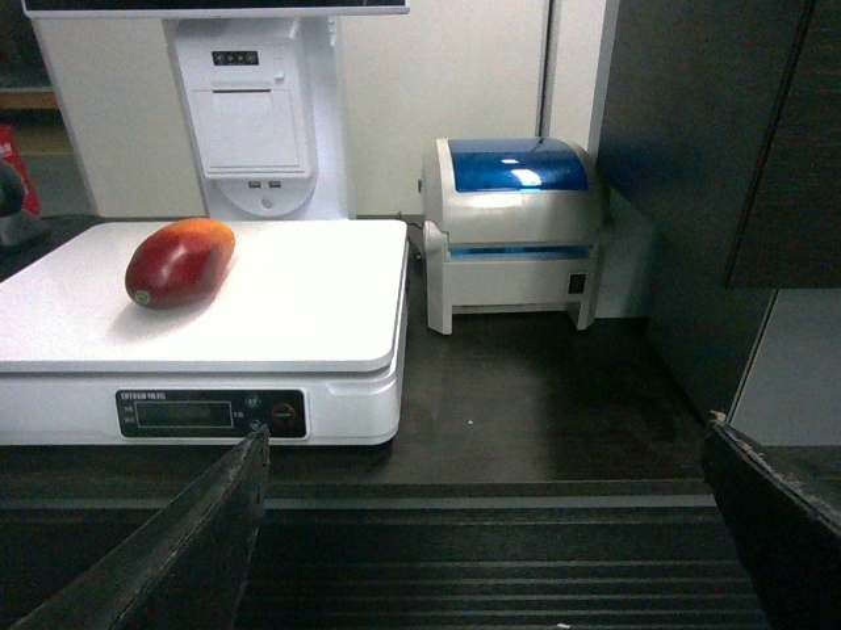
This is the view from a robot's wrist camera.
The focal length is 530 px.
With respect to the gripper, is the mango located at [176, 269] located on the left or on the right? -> Left
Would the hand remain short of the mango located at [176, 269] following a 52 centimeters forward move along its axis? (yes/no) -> No
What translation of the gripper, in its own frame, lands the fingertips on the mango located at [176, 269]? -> 19.6 centimeters to the left; 8.5 centimeters down; 27.2 centimeters forward
